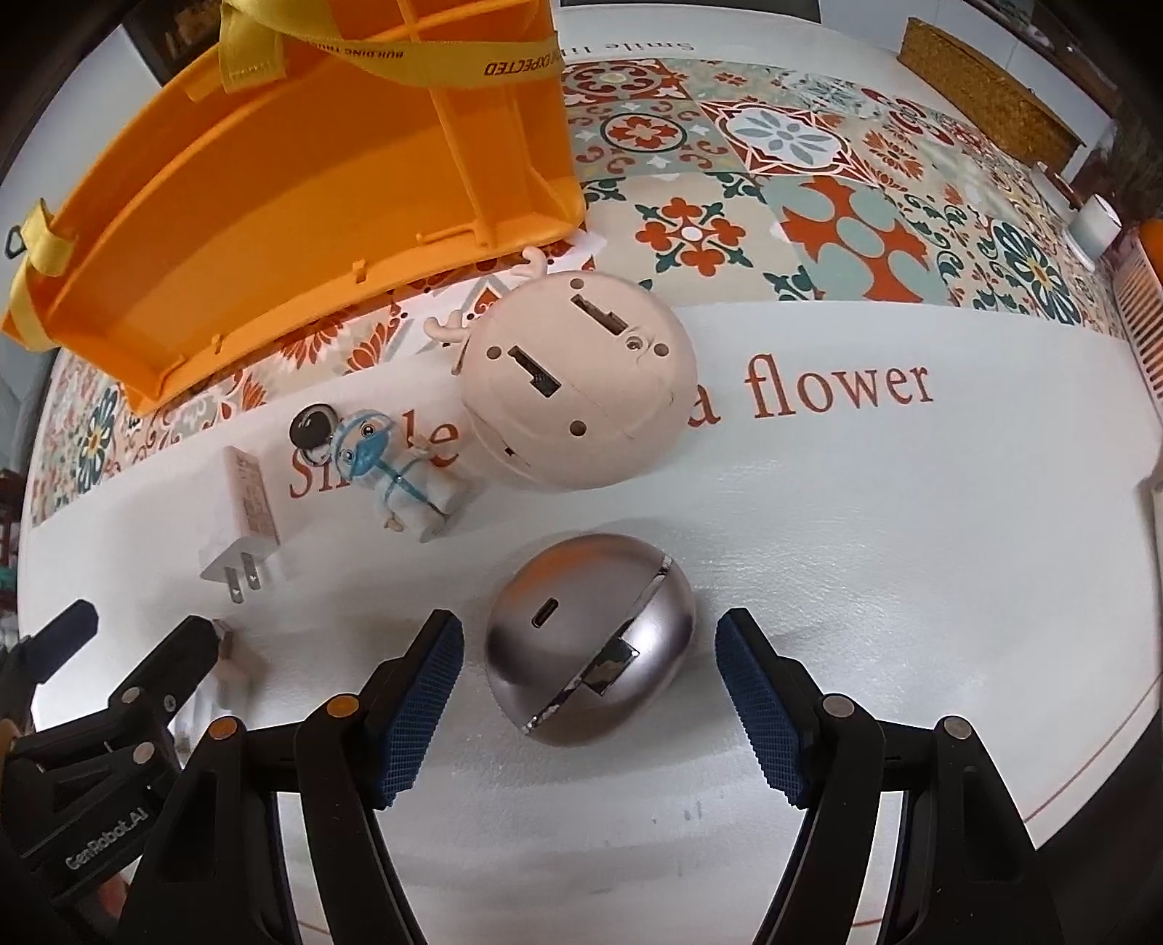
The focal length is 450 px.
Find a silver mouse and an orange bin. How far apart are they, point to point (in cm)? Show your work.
Silver mouse: at (591, 628), depth ≈ 10.8 cm
Orange bin: at (309, 211), depth ≈ 12.1 cm
Offset in the image plane ≈ 18.0 cm
Depth offset = 12.1 − 10.8 = 1.3 cm
Distance = √(offset in the image plane² + depth offset²) = √(18.0² + 1.3²) = 18.0 cm
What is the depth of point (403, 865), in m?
0.118
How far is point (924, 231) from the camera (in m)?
0.167
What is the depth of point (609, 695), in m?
0.105
